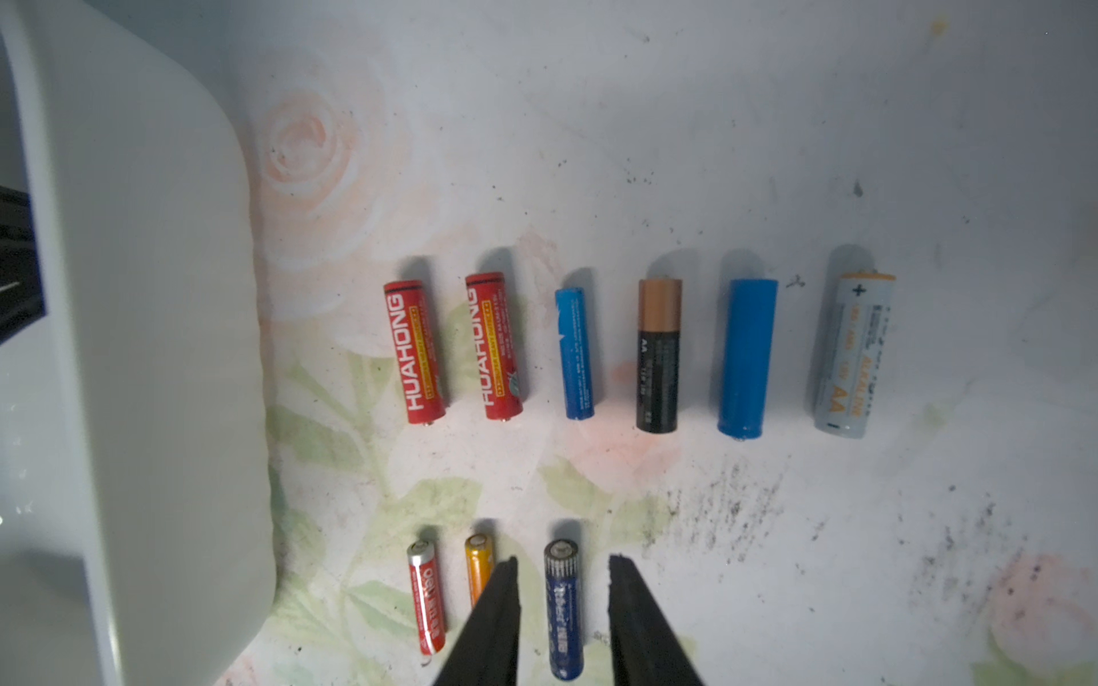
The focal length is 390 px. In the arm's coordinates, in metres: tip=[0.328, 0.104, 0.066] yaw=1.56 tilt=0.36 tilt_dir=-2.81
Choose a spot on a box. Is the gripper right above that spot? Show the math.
Box: pixel (148, 297)
Spot straight below the gripper: (570, 474)
Error right in the image ≈ -0.113 m
Error up in the image ≈ 0.063 m
Image right, in the arm's axes = (cos(yaw), sin(yaw)) = (cos(1.56), sin(1.56)) = (0.011, 1.000)
Image up, in the arm's axes = (-sin(yaw), cos(yaw)) = (-1.000, 0.011)
Move = error right × image right + error up × image up = -0.113 × (0.011, 1.000) + 0.063 × (-1.000, 0.011) = (-0.064, -0.112) m
New position = tip + move = (0.328, 0.104) + (-0.064, -0.112) = (0.264, -0.008) m
Length of the move = √((-0.064)² + (-0.112)²) = 0.129 m
Lined up (within 0.02 m)? 0.129 ≥ 0.02, so no
